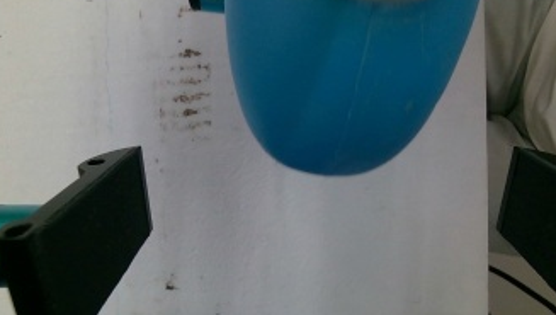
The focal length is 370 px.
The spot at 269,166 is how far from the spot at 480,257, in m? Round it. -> 0.19 meters
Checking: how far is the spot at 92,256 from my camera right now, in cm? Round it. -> 7 centimeters
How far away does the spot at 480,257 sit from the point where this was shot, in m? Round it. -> 0.30 meters
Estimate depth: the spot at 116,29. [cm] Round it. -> 28 centimeters
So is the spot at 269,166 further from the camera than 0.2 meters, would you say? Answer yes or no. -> yes
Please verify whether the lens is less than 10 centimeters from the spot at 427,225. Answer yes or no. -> no
